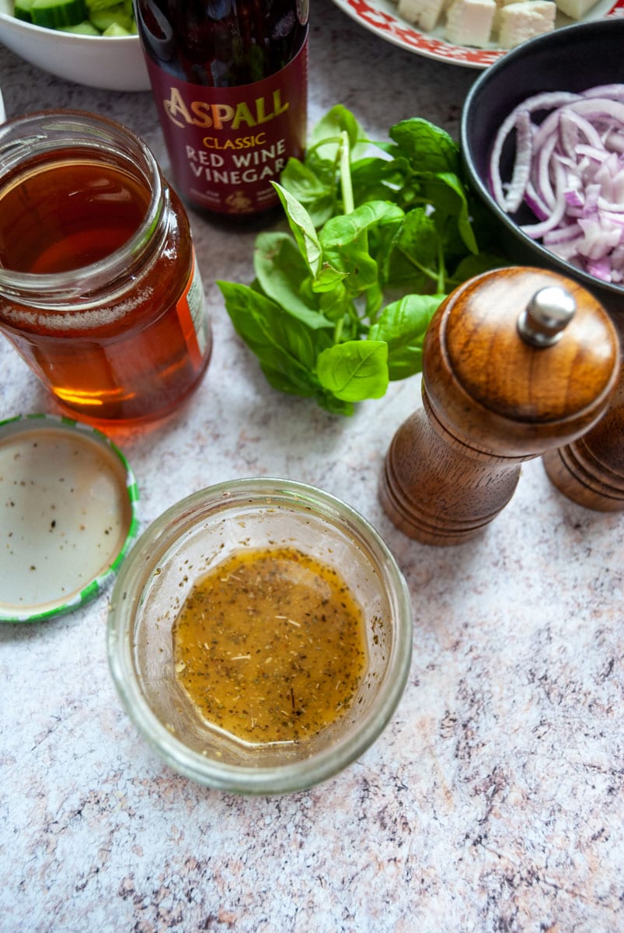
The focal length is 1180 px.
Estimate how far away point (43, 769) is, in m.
0.365
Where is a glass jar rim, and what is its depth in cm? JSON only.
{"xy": [135, 592], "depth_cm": 33.6}
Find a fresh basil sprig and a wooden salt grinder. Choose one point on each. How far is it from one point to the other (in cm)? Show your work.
Fresh basil sprig: pixel (357, 261), depth ≈ 35.6 cm
Wooden salt grinder: pixel (497, 397), depth ≈ 28.2 cm
Gap in the image plane ≈ 5.5 cm
Depth gap = 35.6 − 28.2 = 7.4 cm
Total distance = √(gap in the image plane² + depth gap²) = √(5.5² + 7.4²) = 9.2 cm
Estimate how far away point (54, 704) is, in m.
0.372
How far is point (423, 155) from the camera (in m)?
0.379
